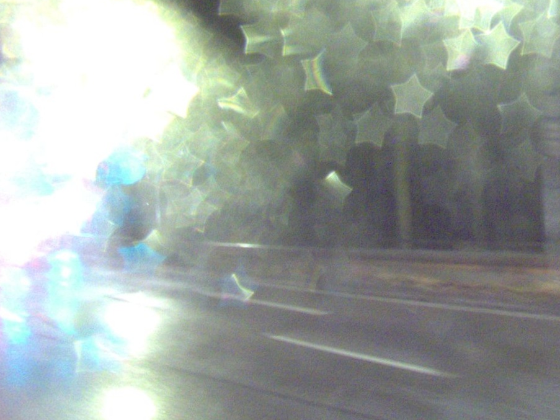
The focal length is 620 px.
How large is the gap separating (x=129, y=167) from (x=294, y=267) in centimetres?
2207

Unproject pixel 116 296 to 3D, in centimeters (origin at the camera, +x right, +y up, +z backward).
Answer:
(-317, -167, -1281)

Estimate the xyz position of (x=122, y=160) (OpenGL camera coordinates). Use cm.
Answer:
(-890, 272, -3715)

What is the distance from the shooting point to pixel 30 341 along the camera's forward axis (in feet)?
131

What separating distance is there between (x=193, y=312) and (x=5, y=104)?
112 ft

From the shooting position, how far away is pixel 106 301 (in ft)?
39.8

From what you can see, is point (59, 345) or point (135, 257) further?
point (59, 345)

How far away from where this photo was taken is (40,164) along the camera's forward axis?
133ft

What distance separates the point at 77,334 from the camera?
40.8 m

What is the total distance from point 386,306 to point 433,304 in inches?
74.7

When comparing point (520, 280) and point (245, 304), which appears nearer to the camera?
point (520, 280)

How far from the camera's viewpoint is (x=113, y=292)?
13824 millimetres

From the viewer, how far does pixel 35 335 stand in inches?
1592

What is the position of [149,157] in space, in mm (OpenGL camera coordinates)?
(-7096, 2823, -35814)

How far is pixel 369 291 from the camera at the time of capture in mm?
11654

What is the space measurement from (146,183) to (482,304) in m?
27.4

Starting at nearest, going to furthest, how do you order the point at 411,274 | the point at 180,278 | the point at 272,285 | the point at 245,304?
the point at 245,304
the point at 411,274
the point at 272,285
the point at 180,278

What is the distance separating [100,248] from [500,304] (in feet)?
74.1

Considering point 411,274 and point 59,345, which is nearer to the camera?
point 411,274

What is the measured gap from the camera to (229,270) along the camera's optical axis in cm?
1640

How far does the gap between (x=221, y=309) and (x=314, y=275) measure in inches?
143

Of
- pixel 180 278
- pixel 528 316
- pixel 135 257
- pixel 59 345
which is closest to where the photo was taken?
pixel 528 316

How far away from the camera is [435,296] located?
10356mm
